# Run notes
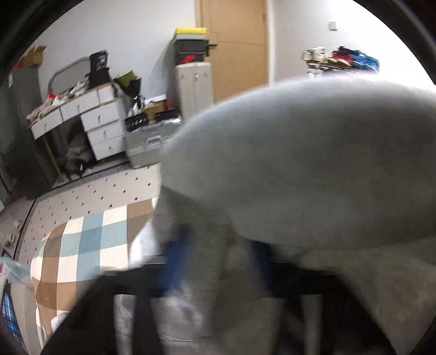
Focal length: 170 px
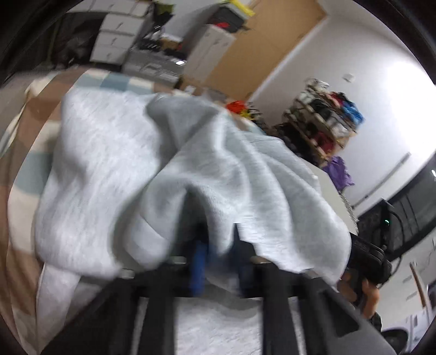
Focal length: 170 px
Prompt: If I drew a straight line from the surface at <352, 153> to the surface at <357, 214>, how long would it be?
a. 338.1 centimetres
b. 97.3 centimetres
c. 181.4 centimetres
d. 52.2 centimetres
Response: d.

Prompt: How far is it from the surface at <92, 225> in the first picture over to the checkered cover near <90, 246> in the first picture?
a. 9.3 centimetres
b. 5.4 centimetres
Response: b.

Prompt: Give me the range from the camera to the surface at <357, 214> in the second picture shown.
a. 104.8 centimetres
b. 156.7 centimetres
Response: a.

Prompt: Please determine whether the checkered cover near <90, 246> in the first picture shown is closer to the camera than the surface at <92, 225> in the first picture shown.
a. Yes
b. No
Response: a.

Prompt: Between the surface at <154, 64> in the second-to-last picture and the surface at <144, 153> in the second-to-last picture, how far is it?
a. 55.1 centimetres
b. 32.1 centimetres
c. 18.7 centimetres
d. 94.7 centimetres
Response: d.

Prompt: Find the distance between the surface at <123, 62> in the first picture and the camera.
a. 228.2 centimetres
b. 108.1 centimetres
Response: b.

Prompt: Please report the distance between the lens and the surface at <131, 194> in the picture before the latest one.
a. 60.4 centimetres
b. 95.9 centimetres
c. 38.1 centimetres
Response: b.

